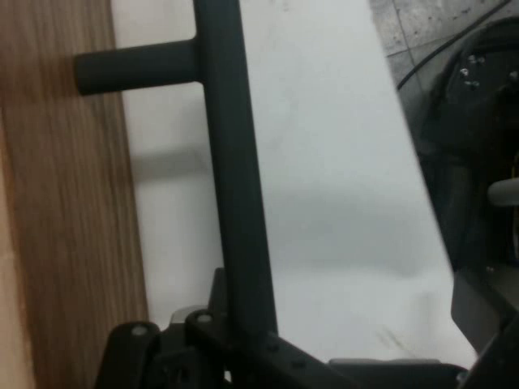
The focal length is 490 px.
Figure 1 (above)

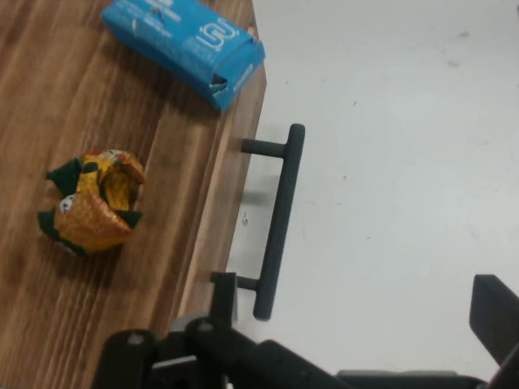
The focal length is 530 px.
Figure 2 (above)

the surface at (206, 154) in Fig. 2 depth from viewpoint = 405 mm
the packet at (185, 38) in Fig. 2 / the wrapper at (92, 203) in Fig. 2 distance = 144 mm
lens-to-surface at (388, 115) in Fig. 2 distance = 554 mm
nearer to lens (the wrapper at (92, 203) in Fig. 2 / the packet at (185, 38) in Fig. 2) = the wrapper
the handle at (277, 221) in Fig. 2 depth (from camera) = 452 mm
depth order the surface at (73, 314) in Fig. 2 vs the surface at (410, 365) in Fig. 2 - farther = the surface at (410, 365) in Fig. 2
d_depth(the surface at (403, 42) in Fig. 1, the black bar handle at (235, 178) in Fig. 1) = 651 mm
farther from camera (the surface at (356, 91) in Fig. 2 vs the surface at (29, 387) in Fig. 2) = the surface at (356, 91) in Fig. 2
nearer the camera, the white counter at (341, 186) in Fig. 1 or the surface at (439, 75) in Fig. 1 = the white counter at (341, 186) in Fig. 1
